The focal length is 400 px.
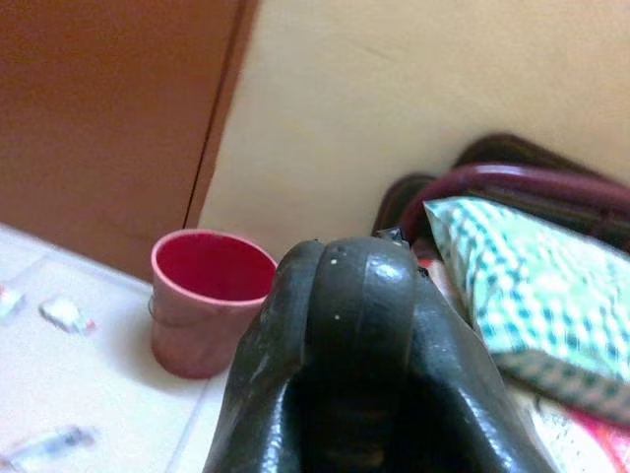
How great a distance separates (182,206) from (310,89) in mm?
459

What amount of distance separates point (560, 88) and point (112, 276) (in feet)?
4.103

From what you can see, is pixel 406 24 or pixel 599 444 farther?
pixel 406 24

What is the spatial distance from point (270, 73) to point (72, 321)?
78.1 centimetres

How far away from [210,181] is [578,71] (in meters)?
0.862

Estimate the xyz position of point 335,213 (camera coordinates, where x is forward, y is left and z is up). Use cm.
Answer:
(102.7, -4.8, 4.2)

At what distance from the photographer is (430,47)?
0.848 meters

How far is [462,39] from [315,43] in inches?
12.06

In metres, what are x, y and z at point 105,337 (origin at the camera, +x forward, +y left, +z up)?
(1.014, 0.533, -0.273)

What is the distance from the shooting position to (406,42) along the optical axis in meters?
0.850

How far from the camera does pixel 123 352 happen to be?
39.32 inches

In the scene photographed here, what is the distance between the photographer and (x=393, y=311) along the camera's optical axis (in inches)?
2.37

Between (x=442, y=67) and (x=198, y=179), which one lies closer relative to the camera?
(x=442, y=67)

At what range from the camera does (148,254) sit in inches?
45.83

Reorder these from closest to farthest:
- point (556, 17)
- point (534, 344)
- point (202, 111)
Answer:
point (534, 344), point (556, 17), point (202, 111)

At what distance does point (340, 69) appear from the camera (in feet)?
2.903

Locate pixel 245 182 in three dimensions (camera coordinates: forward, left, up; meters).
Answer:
(1.022, 0.179, 0.119)

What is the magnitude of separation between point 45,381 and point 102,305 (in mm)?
254

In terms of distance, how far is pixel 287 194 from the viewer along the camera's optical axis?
1.022 meters

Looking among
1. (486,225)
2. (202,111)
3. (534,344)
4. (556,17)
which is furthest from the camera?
(202,111)

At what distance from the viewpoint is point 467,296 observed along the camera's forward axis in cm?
58.5

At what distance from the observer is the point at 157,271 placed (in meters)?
0.871
